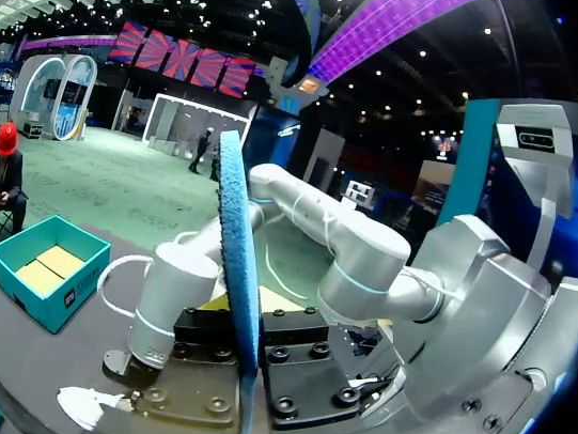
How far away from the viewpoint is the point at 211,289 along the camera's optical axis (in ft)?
0.941

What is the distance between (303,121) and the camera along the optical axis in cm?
626.0

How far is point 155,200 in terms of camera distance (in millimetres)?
3413

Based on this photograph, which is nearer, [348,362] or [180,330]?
[180,330]

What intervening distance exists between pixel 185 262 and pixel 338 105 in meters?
7.052

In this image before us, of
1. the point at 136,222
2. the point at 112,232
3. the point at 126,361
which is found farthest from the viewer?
the point at 136,222

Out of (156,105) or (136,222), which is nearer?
(136,222)

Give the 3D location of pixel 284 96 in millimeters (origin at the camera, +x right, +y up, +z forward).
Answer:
(-50, 3624, 6179)

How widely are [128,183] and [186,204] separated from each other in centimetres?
128.1

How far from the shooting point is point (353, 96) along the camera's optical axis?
613.7 centimetres

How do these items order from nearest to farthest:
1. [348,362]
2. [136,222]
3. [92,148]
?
[348,362], [136,222], [92,148]

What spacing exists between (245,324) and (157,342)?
0.268 metres

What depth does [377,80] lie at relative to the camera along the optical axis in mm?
5126

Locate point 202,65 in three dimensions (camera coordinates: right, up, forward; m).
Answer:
(-2.579, 4.738, 5.543)

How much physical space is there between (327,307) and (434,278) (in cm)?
25.7

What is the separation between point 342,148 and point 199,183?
13.729ft

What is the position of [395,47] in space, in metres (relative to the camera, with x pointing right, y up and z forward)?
(2.583, 3.717, 3.622)

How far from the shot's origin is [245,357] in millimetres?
73

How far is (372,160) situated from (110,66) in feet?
29.479

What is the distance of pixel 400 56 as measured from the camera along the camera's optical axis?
3.818 metres

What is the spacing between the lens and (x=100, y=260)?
21.24 inches

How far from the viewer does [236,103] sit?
619.2 centimetres

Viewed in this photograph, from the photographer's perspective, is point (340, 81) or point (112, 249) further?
point (340, 81)
